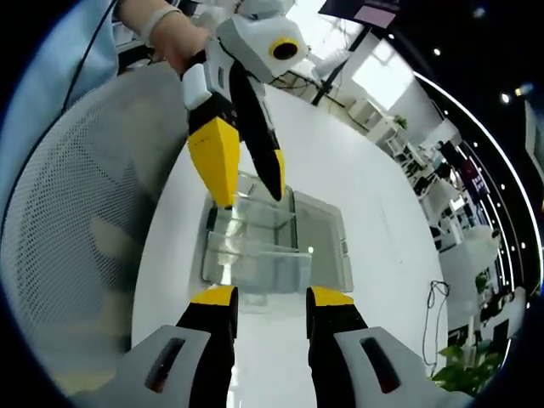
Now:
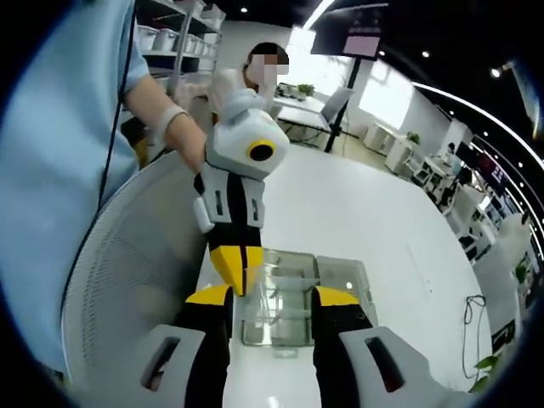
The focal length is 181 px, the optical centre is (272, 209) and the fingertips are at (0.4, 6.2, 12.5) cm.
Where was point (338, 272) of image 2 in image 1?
[314, 214]
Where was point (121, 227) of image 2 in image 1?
[84, 132]
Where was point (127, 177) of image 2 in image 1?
[101, 81]
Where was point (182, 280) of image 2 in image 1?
[139, 214]
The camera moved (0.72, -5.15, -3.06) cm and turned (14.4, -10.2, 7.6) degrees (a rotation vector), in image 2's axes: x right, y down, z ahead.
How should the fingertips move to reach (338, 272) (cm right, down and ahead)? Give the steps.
In image 1: (314, 214)
Lens distortion: too large to triangulate
Depth by eye ~ 31.4 cm
Right of the camera ~ 12.7 cm
Down from the camera ~ 12.1 cm
From the fingertips = (right, down, depth) - fingertips = (12.7, 12.1, 31.4) - (0.4, 6.2, 12.5) = (12.3, 5.9, 18.9) cm
Between the fingers? no
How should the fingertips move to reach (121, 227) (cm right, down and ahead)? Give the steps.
In image 1: (84, 132)
Lens distortion: too large to triangulate
Depth by eye ~ 18.1 cm
Right of the camera ~ -20.4 cm
Down from the camera ~ 2.5 cm
From the fingertips = (right, down, depth) - fingertips = (-20.4, 2.5, 18.1) - (0.4, 6.2, 12.5) = (-20.8, -3.7, 5.6) cm
Between the fingers? no
